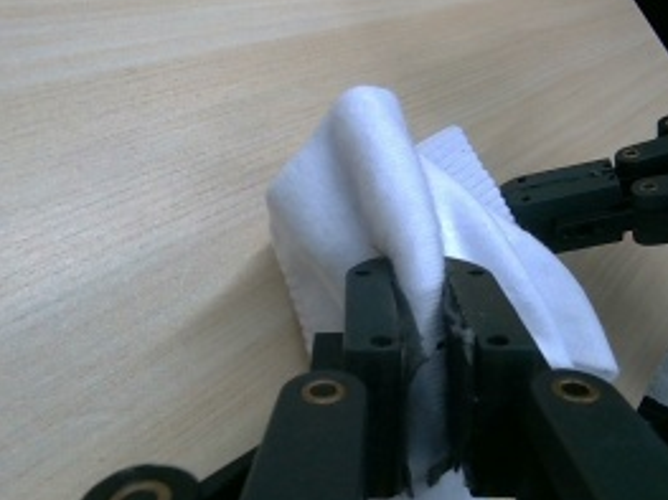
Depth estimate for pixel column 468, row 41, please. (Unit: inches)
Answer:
About 10.2 inches.
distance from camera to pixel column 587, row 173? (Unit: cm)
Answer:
The depth is 17.7 centimeters.
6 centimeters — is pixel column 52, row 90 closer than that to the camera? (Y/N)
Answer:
N
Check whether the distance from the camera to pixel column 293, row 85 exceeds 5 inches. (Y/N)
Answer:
Y
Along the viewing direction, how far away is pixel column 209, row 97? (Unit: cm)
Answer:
16.6 centimeters.
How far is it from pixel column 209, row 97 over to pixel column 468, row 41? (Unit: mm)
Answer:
Close to 147 millimeters.
